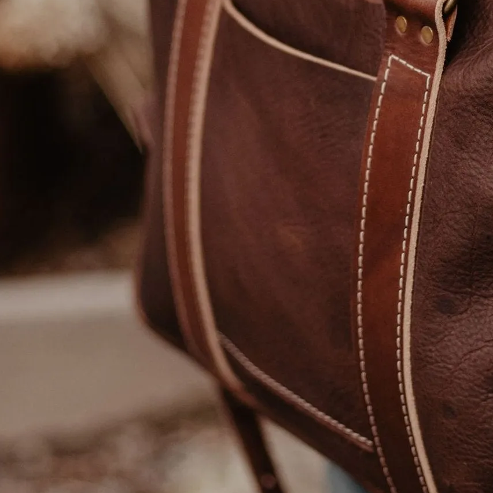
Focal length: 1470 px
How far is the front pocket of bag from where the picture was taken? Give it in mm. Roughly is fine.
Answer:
714 millimetres
